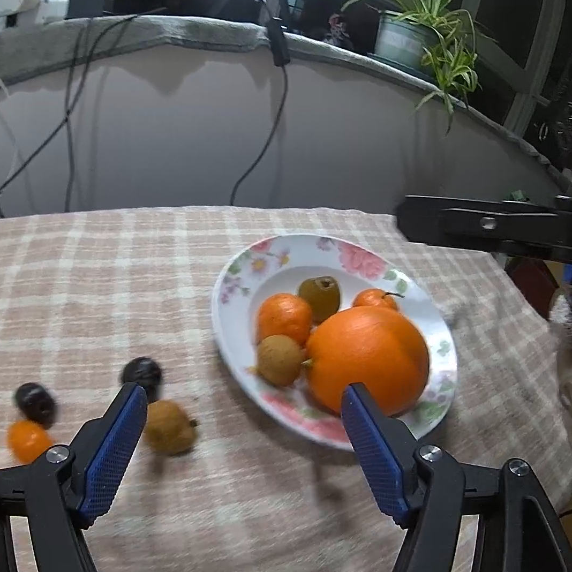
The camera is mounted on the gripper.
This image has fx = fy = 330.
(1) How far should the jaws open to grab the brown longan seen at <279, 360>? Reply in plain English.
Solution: The breadth of the brown longan seen at <279, 360> is about 27mm.
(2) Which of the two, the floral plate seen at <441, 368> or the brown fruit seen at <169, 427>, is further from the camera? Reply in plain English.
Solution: From the camera's viewpoint, the farther of the floral plate seen at <441, 368> and the brown fruit seen at <169, 427> is the floral plate.
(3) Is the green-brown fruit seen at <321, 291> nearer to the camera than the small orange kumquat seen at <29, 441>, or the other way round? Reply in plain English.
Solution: Of the small orange kumquat seen at <29, 441> and the green-brown fruit seen at <321, 291>, the shallower in depth is the small orange kumquat.
